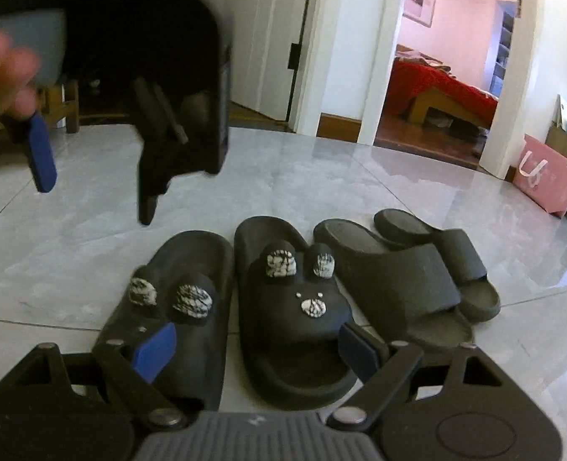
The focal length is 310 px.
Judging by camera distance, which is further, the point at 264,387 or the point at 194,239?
the point at 194,239

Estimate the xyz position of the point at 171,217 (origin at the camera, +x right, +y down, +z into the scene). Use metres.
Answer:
(-0.180, -0.023, 0.490)

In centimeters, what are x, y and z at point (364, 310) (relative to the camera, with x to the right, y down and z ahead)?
(9.6, 9.2, 35.4)

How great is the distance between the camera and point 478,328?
1.225ft

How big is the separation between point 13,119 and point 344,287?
1.234ft

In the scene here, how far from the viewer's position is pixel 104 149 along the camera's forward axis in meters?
0.711

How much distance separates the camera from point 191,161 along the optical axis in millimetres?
138

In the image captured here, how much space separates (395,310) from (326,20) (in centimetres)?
86.5

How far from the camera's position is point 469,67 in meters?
3.583

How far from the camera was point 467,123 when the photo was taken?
2.443 metres

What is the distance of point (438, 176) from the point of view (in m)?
0.971

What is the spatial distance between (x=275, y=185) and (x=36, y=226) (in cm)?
47.2

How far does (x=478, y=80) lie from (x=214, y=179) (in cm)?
481.7

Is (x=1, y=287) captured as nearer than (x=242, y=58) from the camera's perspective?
Yes

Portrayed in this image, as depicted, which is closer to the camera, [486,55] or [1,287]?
[1,287]

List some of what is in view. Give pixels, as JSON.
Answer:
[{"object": "pink bag", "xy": [545, 176]}]

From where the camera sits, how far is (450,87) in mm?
2029

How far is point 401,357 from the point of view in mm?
80
